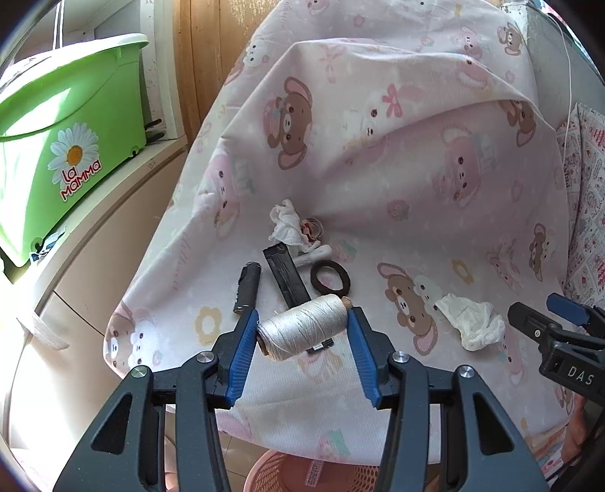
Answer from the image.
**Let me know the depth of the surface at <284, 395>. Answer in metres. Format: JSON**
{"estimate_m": 0.140}

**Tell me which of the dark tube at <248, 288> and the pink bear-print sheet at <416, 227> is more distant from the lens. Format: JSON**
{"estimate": "pink bear-print sheet"}

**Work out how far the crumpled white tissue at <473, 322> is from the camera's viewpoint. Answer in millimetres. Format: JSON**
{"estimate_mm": 160}

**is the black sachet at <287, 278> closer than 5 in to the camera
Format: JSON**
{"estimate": false}

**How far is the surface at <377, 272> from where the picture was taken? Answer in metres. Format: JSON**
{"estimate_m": 0.217}

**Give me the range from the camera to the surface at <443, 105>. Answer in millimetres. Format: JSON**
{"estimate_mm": 135}

